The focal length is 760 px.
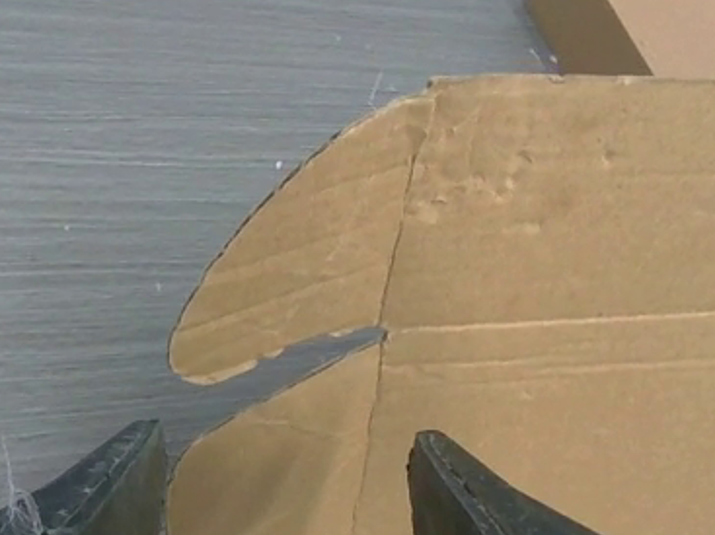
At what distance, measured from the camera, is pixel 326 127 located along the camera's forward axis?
0.485 meters

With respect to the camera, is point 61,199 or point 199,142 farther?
point 199,142

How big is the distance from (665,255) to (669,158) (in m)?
0.026

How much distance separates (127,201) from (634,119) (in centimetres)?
29.9

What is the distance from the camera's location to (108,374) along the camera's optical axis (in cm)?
35.6

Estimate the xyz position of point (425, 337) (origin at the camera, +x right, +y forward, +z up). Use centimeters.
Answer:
(1.6, 18.4, -1.7)

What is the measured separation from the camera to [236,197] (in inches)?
17.05

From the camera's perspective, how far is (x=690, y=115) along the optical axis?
0.557 ft

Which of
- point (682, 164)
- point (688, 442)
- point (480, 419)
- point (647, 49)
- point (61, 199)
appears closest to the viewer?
point (682, 164)

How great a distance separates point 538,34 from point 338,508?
496mm

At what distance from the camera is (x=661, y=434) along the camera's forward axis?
0.729 ft

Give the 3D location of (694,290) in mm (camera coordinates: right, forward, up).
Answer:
(83, 197, -6)

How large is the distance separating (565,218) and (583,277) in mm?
18

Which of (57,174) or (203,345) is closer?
(203,345)

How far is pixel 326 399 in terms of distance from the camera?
187 millimetres

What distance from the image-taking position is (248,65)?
0.484 metres

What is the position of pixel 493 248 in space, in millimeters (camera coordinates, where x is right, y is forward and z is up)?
(30, 175, 4)

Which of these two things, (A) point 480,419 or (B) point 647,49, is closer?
(A) point 480,419

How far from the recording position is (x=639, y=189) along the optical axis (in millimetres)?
177

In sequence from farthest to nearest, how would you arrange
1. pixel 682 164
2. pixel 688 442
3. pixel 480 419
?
pixel 688 442, pixel 480 419, pixel 682 164

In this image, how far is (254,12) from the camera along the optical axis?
1.666 feet

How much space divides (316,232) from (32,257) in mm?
261

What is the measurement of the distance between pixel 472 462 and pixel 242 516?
0.297 feet
